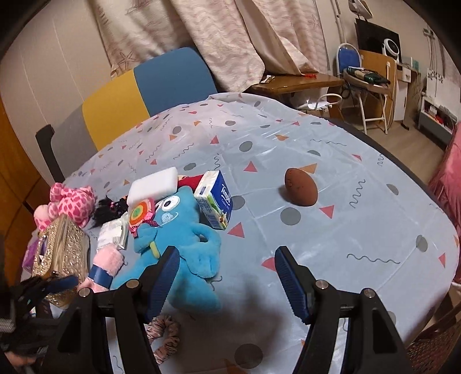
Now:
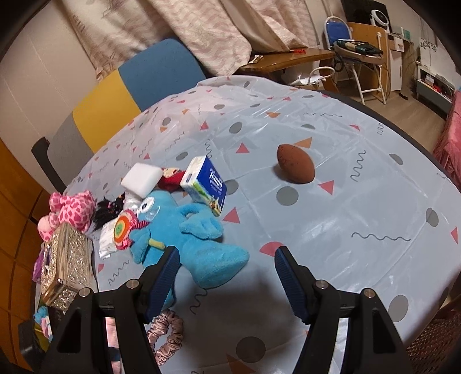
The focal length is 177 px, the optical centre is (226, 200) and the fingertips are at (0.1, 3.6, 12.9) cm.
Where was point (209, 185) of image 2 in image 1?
[220, 199]
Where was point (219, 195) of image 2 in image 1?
[227, 210]
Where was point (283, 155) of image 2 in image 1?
[291, 179]
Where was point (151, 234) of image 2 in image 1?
[156, 238]
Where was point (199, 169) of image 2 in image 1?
[213, 183]
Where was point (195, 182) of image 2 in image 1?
[209, 195]
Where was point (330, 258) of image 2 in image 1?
[325, 275]
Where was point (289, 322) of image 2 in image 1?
[286, 331]
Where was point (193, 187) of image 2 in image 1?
[207, 200]
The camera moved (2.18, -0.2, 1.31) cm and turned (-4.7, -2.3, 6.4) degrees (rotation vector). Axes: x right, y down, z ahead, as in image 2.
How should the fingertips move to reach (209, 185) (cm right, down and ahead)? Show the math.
Match in image 1: (220, 199)
Lens distortion: small
With the camera's turn undone = (220, 199) rotated by (4.7, 2.3, -6.4) degrees = (226, 185)
Shift in x = 226 - 209 = 17 px
Pixels from centre = 226 - 226 = 0 px
Depth = (focal length * move right - pixels from centre * move ahead) / shift = (177 * 2.18 - 0 * 1.31) / 17 = (385.86 - 0) / 17 = 385.86 / 17 = 22.7 cm
Right of the camera = (x - centre x) * depth / focal length = (209 - 226) * 22.7 / 177 = -2.2 cm
Down from the camera = (y - centre y) * depth / focal length = (185 - 200) * 22.7 / 177 = -1.9 cm
Offset = (right, down, depth) - fingertips = (-2.2, -1.9, 22.7) - (0.1, 3.6, 12.9) = (-2.3, -5.5, 9.8) cm
Is that point where the fingertips would close? no
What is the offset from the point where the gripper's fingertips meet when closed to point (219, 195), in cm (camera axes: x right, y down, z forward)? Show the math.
Match in image 1: (227, 210)
Lens distortion: small
With the camera's turn undone = (227, 210) rotated by (4.7, 2.3, -6.4) degrees = (234, 195)
Shift in x = 234 - 219 = 15 px
Pixels from centre = 234 - 226 = 8 px
Depth = (focal length * move right - pixels from centre * move ahead) / shift = (177 * 2.18 - 8 * 1.31) / 15 = (385.86 - 10.48) / 15 = 375.38 / 15 = 25.0 cm
Right of the camera = (x - centre x) * depth / focal length = (219 - 226) * 25.0 / 177 = -1.0 cm
Down from the camera = (y - centre y) * depth / focal length = (195 - 200) * 25.0 / 177 = -0.7 cm
Offset = (right, down, depth) - fingertips = (-1.0, -0.7, 25.0) - (0.1, 3.6, 12.9) = (-1.1, -4.3, 12.1) cm
Is that point where the fingertips would close? no
